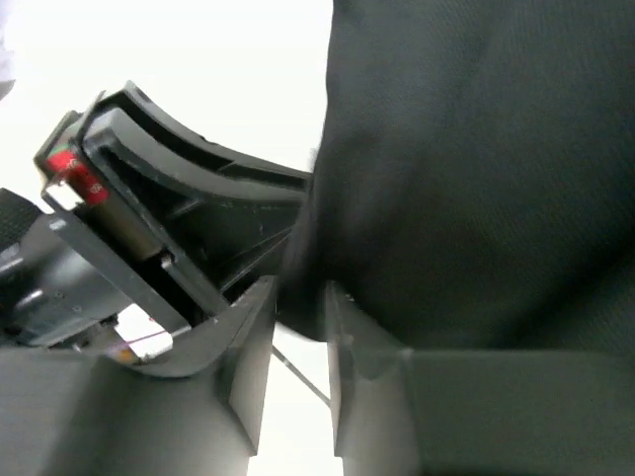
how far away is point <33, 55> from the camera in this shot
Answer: Somewhere near 396mm.
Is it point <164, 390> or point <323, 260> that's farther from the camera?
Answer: Point <323, 260> is further away.
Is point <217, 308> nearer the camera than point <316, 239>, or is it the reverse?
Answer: Should be point <316, 239>.
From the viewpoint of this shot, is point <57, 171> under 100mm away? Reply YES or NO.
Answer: NO
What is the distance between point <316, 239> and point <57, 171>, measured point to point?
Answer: Roughly 100mm in a straight line.
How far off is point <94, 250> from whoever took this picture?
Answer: Roughly 155mm.
